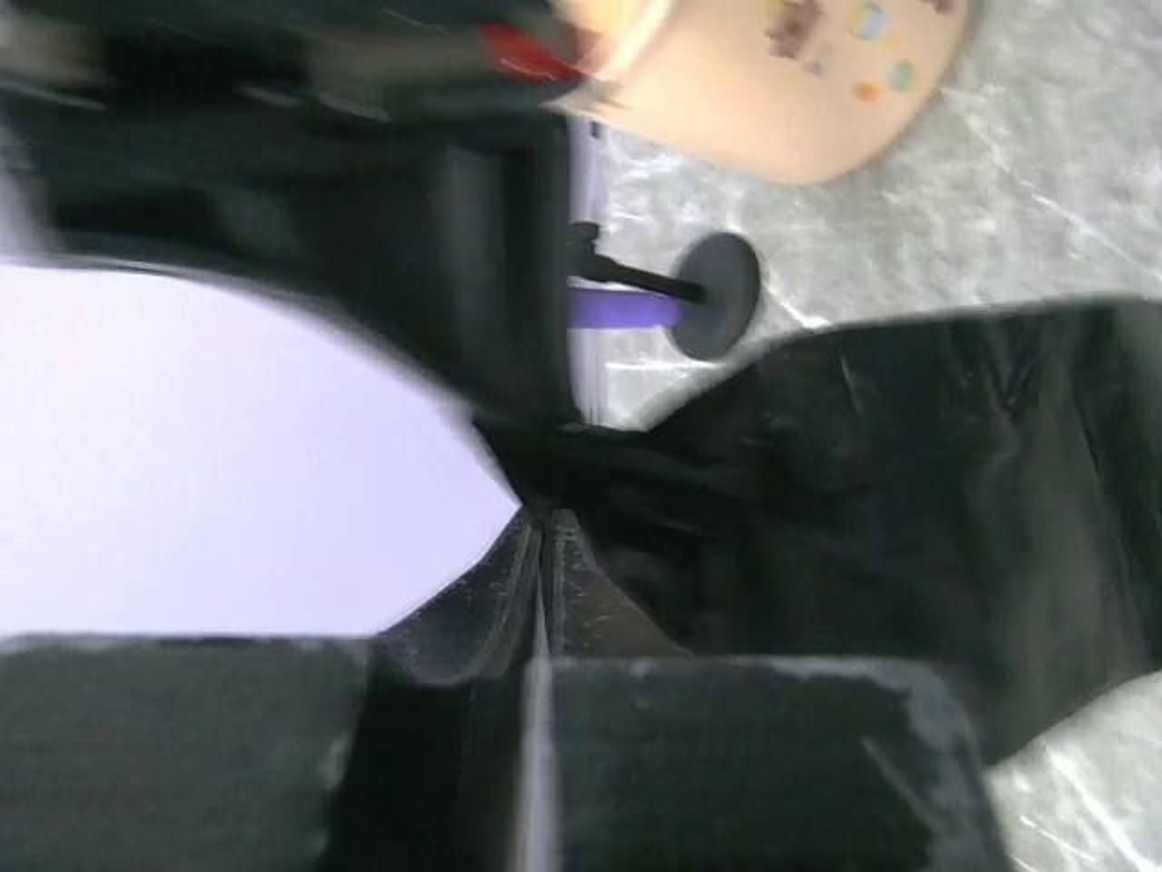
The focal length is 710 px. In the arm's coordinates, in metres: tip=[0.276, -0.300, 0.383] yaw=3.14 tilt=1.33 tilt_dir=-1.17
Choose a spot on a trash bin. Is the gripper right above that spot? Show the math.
Trash bin: at (788, 91)
Spot straight below the gripper: (642, 532)
Error right in the picture ≈ -0.118 m (as if seen from straight overhead; perspective puts the point's pixel right of the landing spot)
Error up in the picture ≈ 0.288 m
Picture right, in the arm's axes = (cos(yaw), sin(yaw)) = (cos(3.14), sin(3.14)) = (-1.000, 0.002)
Picture up, in the arm's axes = (-sin(yaw), cos(yaw)) = (-0.002, -1.000)
Move = error right × picture right + error up × picture up = -0.118 × (-1.000, 0.002) + 0.288 × (-0.002, -1.000) = (0.117, -0.288) m
New position = tip + move = (0.276, -0.300) + (0.117, -0.288) = (0.393, -0.588) m
Distance to move = √(0.117² + (-0.288)²) = 0.311 m
Lined up (within 0.02 m)? 0.311 ≥ 0.02, so no
